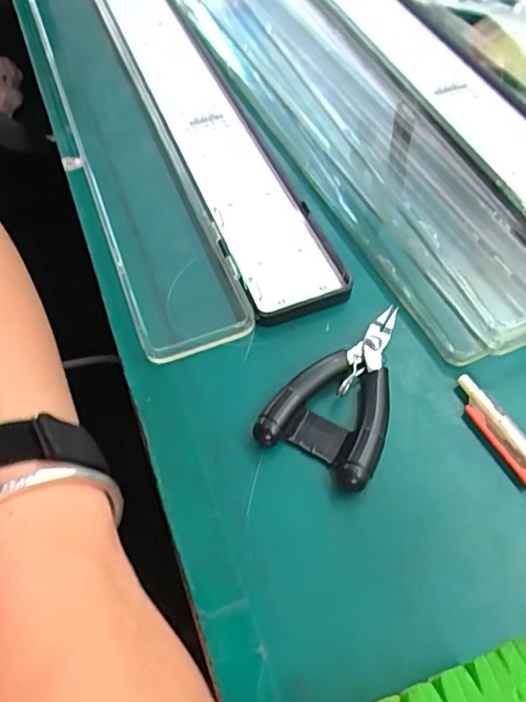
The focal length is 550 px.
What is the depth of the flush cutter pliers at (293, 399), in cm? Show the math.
Edge pixels: (392, 306), (310, 456)
Actual span parallel to the image plane ≈ 8.0 cm
Apparent span = √((392 - 310)² + (456 - 306)²) = 171 px
Distance = focal length × actual span / apparent span = 550 × 8.0 / 171 = 25.7 cm
